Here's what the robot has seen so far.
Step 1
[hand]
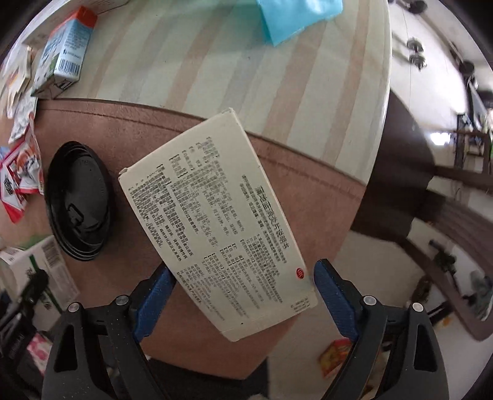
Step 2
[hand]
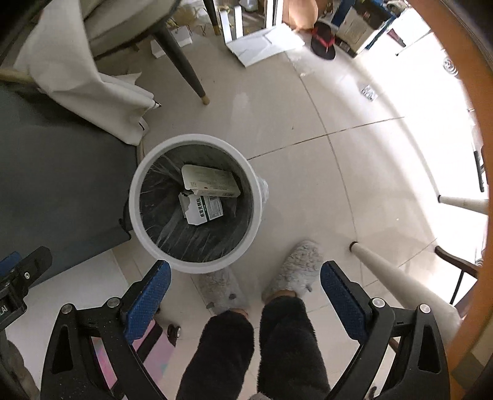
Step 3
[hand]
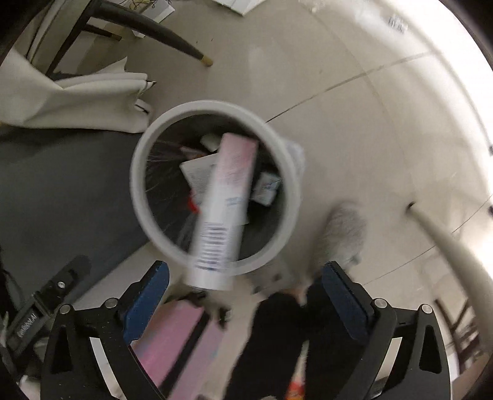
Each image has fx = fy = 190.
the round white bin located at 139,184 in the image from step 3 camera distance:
10.1 inches
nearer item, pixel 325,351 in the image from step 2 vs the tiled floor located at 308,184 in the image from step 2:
The tiled floor located at 308,184 in the image from step 2
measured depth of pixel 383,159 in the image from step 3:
15.0 inches
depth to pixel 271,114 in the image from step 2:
20.8 inches
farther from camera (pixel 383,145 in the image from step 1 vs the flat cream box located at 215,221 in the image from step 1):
Pixel 383,145 in the image from step 1
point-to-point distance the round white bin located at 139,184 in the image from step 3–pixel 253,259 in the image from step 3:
8.0 inches
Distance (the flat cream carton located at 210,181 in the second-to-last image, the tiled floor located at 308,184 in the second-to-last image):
12.0 inches
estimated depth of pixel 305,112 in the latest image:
15.4 inches
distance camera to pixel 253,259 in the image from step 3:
10.0 inches
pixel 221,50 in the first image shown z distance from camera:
3.9 inches
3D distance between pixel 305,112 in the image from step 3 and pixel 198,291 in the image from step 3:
26.5 inches
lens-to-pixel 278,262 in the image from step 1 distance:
4.1 inches
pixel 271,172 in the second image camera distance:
21.8 inches
